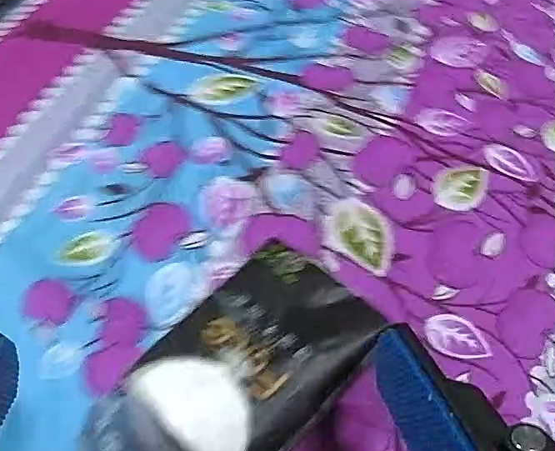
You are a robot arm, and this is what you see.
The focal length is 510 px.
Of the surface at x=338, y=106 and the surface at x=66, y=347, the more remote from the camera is the surface at x=338, y=106.
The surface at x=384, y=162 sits 19.8 cm from the camera.
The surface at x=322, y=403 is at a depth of 13.1 cm.
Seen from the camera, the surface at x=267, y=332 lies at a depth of 13.9 cm.
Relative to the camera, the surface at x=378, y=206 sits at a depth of 18.6 cm.
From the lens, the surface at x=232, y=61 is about 23.6 cm away.
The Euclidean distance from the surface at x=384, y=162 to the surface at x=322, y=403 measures 10.2 cm.
